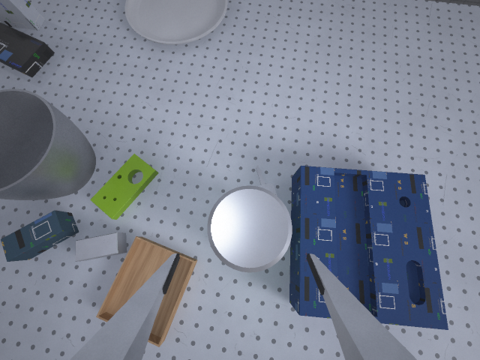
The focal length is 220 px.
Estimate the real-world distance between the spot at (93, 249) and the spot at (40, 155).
17.8 centimeters

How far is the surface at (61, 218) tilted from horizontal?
89 degrees

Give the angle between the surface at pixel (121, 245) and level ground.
89 degrees

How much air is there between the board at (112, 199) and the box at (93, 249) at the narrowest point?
2.0 centimeters

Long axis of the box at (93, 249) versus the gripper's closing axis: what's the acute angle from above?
11 degrees

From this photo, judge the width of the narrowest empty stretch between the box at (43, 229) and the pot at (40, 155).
1.7 centimeters

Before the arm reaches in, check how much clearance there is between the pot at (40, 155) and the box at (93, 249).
6.3 centimeters

